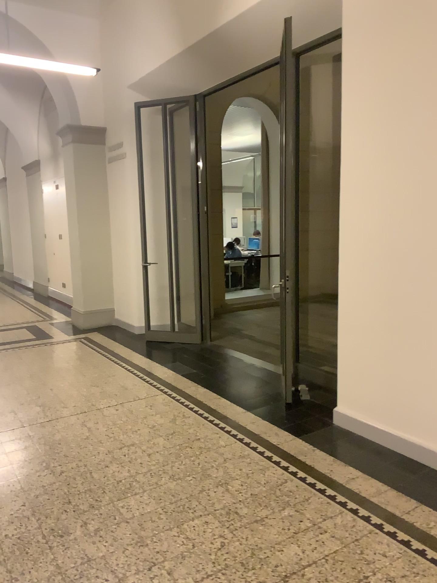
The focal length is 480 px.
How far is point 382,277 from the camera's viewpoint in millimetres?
3285

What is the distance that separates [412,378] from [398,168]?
1350 millimetres

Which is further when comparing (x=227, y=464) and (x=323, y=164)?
(x=323, y=164)

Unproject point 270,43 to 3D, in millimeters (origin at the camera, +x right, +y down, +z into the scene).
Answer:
(501, -2275, 4555)

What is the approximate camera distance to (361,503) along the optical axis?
2641mm

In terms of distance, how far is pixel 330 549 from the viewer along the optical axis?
2.30 m

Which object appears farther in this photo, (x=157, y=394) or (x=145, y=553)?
(x=157, y=394)

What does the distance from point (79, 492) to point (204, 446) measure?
2.97 feet

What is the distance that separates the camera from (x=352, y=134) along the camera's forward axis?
10.9 feet

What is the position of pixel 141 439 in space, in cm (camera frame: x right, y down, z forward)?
(-55, 111, 348)

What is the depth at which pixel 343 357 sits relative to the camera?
3.58 m

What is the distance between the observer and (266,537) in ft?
7.84

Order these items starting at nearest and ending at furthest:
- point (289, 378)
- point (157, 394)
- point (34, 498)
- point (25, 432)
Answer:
point (34, 498)
point (25, 432)
point (157, 394)
point (289, 378)

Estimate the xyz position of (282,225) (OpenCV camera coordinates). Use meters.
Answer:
(0.64, -0.59, 4.81)

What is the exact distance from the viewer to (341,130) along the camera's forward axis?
11.2 ft

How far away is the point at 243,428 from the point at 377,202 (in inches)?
74.6

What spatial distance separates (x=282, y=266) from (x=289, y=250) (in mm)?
209

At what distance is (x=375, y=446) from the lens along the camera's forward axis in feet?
10.9

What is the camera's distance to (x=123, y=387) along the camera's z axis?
4574 millimetres

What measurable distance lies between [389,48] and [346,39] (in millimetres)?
395

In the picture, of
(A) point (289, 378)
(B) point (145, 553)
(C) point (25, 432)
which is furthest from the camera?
(A) point (289, 378)

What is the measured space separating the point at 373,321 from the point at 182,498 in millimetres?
1728
